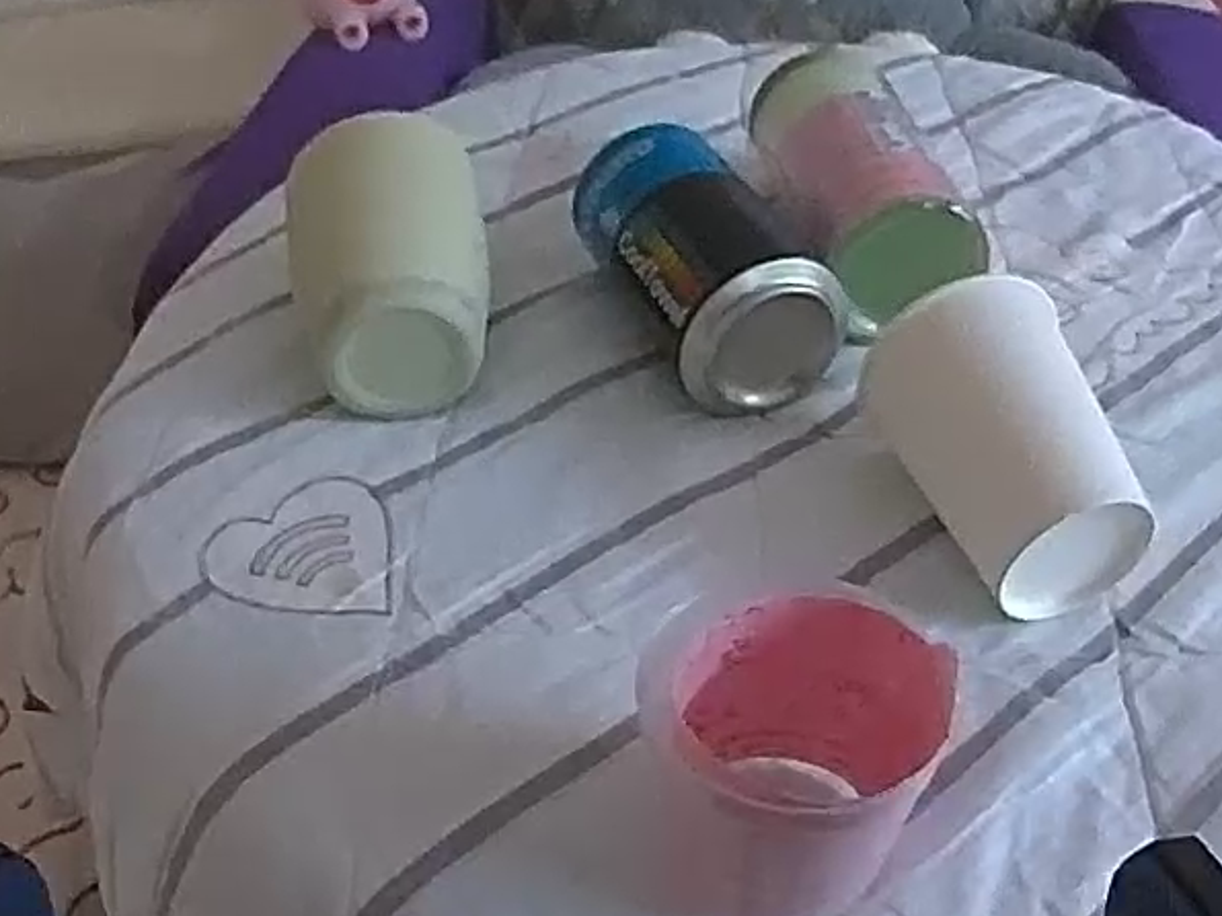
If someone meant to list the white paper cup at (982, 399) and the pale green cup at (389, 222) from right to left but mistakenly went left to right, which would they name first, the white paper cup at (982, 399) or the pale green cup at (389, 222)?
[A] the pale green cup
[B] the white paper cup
[A]
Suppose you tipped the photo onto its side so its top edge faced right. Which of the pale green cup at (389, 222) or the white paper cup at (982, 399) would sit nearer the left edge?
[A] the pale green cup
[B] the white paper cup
[B]
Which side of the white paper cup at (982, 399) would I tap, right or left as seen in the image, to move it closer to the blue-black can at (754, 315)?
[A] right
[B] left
[A]
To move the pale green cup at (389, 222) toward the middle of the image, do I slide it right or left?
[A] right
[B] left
[A]
